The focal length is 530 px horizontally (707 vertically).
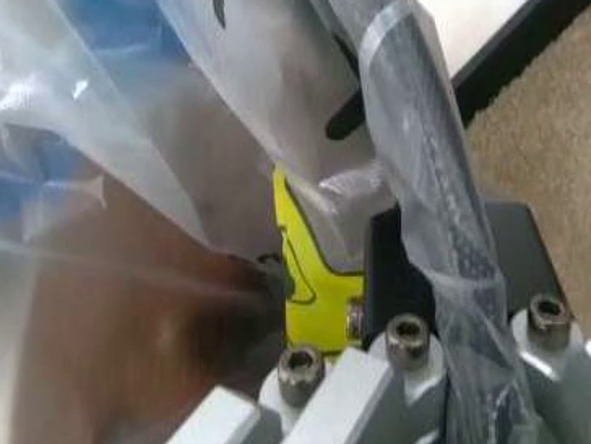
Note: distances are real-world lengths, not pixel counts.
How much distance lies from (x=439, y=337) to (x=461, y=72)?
433 mm

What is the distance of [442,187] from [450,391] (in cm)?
2.7

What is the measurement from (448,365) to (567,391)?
0.02 metres

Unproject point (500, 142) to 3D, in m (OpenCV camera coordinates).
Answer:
(0.200, -0.058, 0.487)

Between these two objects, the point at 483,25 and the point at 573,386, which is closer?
the point at 573,386

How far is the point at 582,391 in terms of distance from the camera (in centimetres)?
7.9

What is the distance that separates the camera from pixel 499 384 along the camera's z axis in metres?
0.09

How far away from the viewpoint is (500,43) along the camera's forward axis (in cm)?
47.6

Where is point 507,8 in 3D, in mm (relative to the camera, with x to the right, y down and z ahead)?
(200, -151, 467)

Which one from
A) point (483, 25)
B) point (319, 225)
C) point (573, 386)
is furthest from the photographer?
point (483, 25)

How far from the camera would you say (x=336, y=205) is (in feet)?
0.46

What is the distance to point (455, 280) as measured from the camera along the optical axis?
0.295ft

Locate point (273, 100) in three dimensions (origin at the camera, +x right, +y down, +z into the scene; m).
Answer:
(-0.005, -0.023, 0.132)

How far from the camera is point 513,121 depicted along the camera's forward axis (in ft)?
1.59

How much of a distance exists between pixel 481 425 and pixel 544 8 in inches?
18.47

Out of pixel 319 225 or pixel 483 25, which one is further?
pixel 483 25

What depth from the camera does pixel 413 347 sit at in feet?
0.30

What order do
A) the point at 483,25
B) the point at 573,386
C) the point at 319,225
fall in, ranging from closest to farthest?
the point at 573,386 → the point at 319,225 → the point at 483,25

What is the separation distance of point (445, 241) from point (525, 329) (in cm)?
1.9

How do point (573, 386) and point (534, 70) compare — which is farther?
point (534, 70)

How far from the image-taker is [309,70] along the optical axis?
125 millimetres

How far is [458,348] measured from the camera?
89 mm
